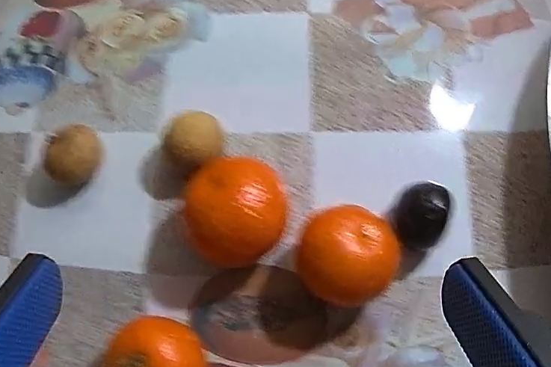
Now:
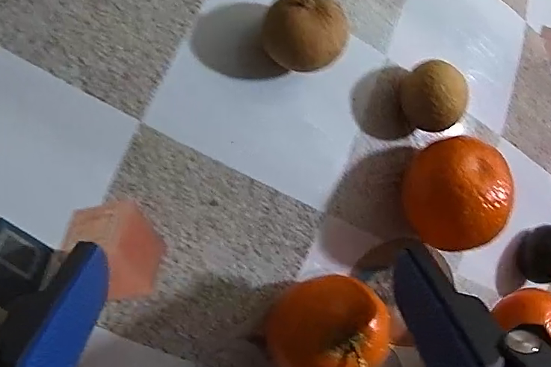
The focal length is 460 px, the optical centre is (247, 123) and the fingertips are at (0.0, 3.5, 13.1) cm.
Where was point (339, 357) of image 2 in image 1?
out of view
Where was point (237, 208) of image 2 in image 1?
[82, 291]
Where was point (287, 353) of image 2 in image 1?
out of view
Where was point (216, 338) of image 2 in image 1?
out of view
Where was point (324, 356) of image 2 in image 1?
out of view
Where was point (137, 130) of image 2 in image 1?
[10, 263]
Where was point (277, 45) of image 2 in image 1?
[54, 176]
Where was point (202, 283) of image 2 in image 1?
[77, 350]
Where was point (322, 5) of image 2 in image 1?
[64, 134]
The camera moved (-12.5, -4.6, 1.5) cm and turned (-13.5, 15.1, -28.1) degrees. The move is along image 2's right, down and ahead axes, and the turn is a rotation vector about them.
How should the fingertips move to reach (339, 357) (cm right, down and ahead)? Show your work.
Match in image 1: out of view, so can't triangulate
Depth ~ 11.3 cm
Right of the camera ~ 2.5 cm
Down from the camera ~ 6.4 cm
Offset = (right, down, depth) - fingertips = (2.5, 6.4, 11.3) - (0.0, 3.5, 13.1) = (2.5, 2.9, -1.8) cm
Would the fingertips close on that exact spot? no
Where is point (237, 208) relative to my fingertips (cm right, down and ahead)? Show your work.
Match in image 1: (82, 291)
Lens distortion: too large to triangulate
Depth ~ 14.1 cm
Right of the camera = (x - centre x) * depth / focal length = (237 - 247) * 14.1 / 460 = -0.3 cm
Down from the camera = (y - centre y) * depth / focal length = (208 - 123) * 14.1 / 460 = 2.6 cm
Offset = (right, down, depth) - fingertips = (-0.3, 2.6, 14.1) - (0.0, 3.5, 13.1) = (-0.3, -0.9, 1.0) cm
Would the fingertips close on that exact spot? maybe
